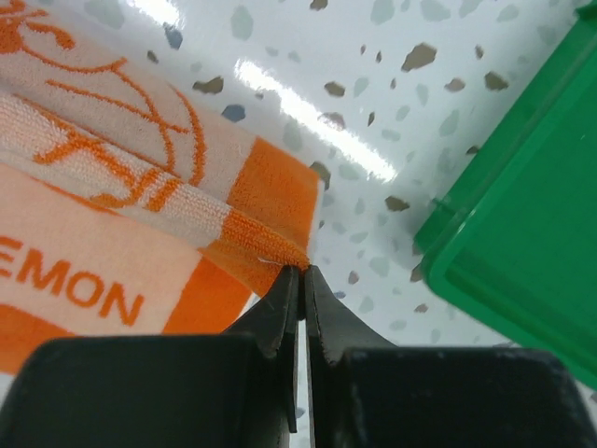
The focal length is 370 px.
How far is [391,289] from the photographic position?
0.294m

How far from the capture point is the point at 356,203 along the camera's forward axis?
0.268 m

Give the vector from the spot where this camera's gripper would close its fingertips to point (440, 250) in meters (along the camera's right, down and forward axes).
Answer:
(0.083, -0.005, 0.073)

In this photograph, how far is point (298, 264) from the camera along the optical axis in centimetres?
14.4

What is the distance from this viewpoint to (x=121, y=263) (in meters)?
0.249

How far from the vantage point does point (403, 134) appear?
0.256 metres

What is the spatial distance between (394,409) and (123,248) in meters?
0.253

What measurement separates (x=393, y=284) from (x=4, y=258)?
27.4 cm

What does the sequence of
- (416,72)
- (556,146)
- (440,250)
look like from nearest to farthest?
(440,250)
(416,72)
(556,146)

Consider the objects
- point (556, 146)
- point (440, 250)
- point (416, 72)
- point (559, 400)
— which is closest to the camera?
point (559, 400)

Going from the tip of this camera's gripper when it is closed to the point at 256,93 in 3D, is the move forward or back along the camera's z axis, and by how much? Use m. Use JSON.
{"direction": "forward", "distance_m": 0.087}

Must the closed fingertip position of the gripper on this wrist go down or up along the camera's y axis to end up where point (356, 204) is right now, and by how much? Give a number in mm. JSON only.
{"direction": "up", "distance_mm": 36}

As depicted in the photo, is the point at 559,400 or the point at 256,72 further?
the point at 256,72

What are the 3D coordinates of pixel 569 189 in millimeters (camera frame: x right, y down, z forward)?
(205, -31, 283)

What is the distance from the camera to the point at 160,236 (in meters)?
0.247

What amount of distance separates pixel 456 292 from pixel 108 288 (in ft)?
0.760

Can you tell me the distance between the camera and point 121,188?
5.32 inches

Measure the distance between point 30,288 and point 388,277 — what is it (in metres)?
0.256

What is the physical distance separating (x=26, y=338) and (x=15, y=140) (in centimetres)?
19.2

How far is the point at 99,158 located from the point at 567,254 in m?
0.340

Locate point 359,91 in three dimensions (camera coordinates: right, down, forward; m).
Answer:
(0.036, -0.092, 0.244)

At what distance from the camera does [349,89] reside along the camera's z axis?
242 millimetres

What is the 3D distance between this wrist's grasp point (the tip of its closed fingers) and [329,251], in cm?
12.9

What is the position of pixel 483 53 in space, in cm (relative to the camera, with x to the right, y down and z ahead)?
(12.0, -11.9, 24.6)

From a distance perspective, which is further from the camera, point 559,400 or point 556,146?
point 556,146

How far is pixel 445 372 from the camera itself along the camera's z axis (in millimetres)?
31
